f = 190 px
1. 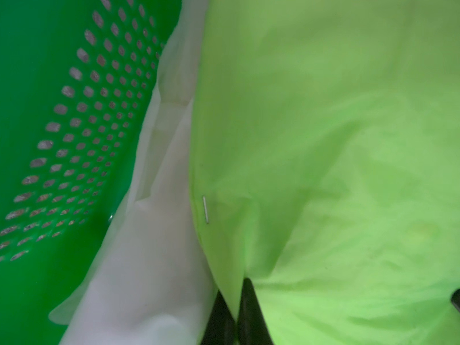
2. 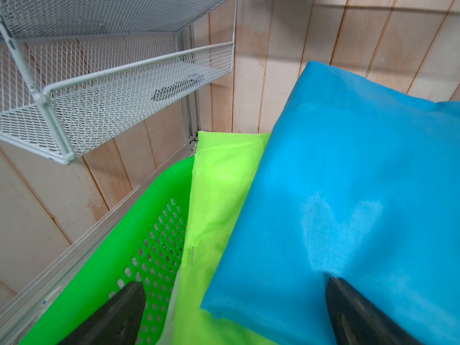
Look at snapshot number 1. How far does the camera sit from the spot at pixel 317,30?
0.09 m

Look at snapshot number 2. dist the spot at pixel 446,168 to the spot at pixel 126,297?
0.17 m

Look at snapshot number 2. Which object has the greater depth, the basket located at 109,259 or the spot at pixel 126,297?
the basket located at 109,259

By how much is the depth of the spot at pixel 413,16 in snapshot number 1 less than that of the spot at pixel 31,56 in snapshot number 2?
0.11 m

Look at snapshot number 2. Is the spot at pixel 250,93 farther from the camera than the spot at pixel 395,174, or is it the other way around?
the spot at pixel 250,93

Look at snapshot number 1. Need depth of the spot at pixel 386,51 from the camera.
0.09 m

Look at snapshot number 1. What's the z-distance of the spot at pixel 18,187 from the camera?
0.08 m

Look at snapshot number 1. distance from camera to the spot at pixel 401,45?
0.09 m

